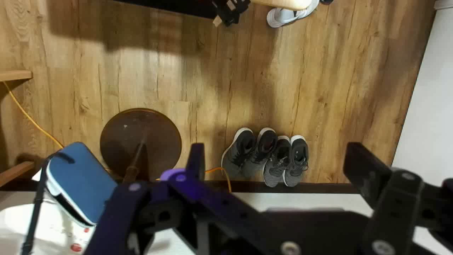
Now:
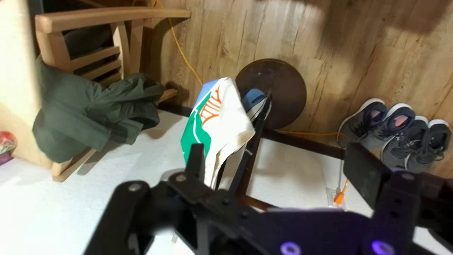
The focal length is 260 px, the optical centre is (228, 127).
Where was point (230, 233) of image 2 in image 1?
on the gripper
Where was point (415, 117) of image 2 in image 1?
[278, 138]
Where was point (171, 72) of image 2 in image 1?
[21, 142]
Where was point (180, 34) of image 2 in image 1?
[23, 97]
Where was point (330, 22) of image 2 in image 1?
[185, 66]
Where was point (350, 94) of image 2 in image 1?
[222, 128]
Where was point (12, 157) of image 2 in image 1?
out of view
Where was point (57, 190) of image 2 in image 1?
out of view
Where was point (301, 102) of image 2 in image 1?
[177, 145]
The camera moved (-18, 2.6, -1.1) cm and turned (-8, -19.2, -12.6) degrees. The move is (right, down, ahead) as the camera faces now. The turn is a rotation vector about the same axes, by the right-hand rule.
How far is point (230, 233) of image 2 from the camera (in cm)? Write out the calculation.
Match in image 1: it moves with the camera, so can't triangulate
Estimated depth ≈ 8.1 cm
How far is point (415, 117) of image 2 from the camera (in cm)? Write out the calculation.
Match in image 1: (278, 138)
Lens distortion: small
Without the rotation = (278, 138) rotated by (8, 19.2, 12.6) degrees = (378, 123)
Disparity in x = 378 - 415 = -37 px
Pixels from centre = 378 - 228 = 150 px
Depth = (focal length × move right - pixels from centre × move ahead) / disparity = (260 × (-18) - 150 × (-1.1)) / (-37) = (-4680 - (-165)) / (-37) = -4515 / (-37) = 122.0 cm
